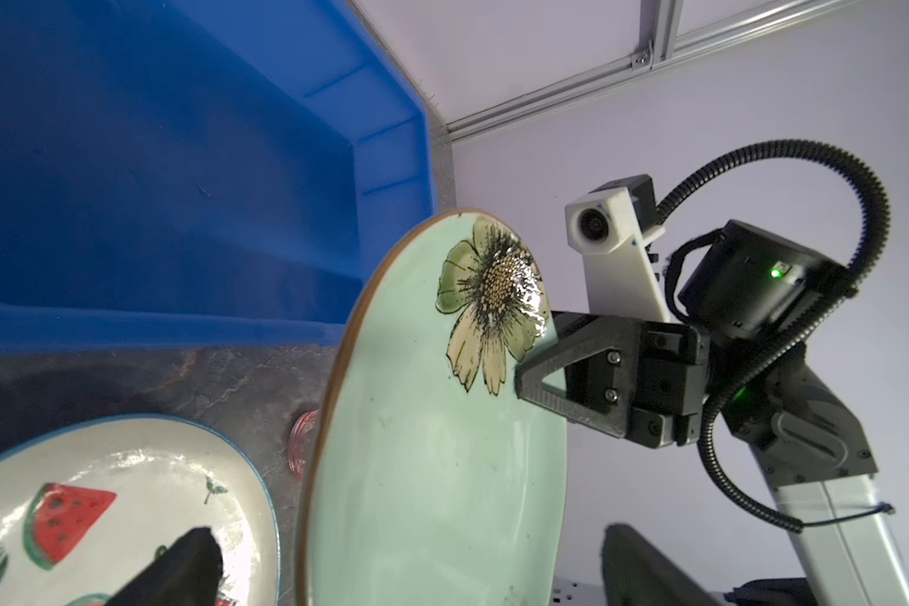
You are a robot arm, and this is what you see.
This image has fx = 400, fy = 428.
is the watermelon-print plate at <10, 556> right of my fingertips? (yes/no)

No.

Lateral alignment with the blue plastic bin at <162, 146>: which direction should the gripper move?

Left.

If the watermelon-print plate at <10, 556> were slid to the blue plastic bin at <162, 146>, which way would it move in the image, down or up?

Up.

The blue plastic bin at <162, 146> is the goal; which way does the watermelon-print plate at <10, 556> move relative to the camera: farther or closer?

Farther.

